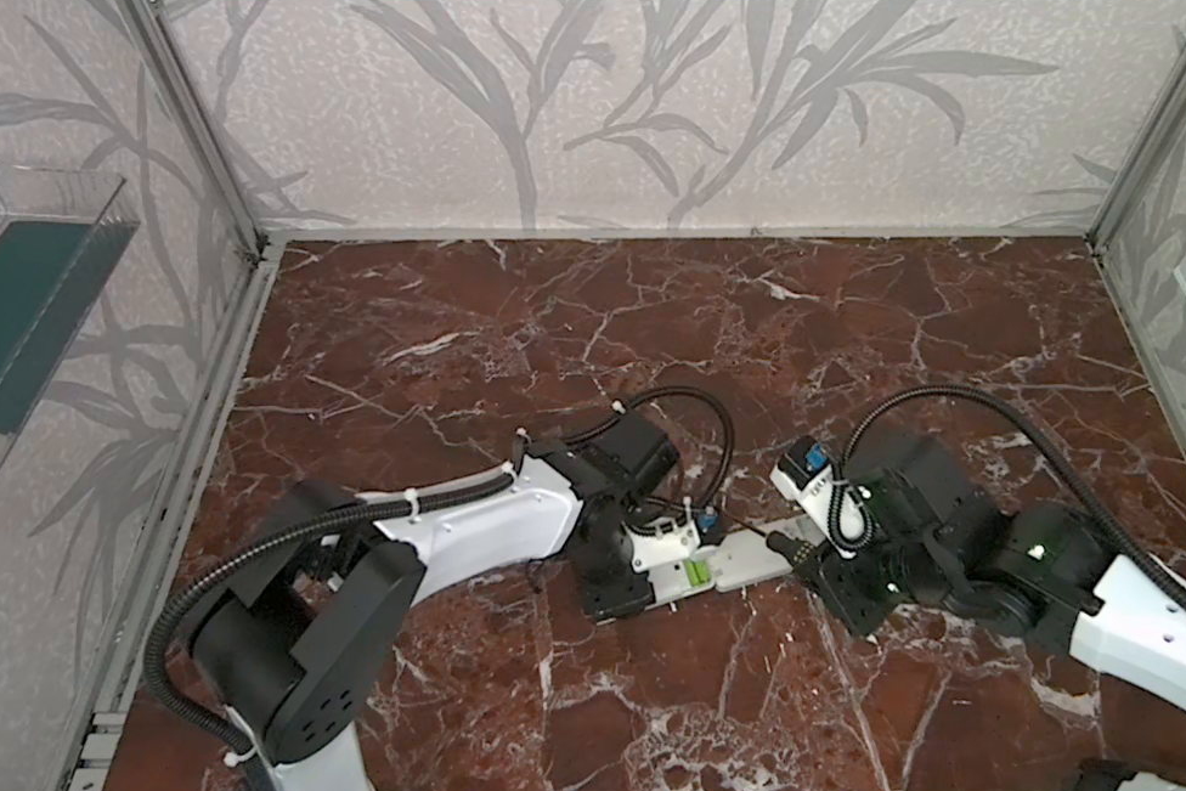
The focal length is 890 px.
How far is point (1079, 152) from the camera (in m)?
1.20
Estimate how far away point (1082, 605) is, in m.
0.52
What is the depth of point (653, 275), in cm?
121.4
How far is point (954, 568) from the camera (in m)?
0.58
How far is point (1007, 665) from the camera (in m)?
0.88
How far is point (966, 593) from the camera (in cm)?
56.0
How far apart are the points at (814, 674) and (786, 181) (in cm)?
64.8
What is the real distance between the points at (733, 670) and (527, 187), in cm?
68.2
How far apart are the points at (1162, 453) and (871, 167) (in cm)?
49.7
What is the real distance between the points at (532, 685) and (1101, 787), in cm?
48.9
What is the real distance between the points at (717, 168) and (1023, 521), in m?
0.74
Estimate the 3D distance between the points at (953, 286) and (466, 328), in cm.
64.8
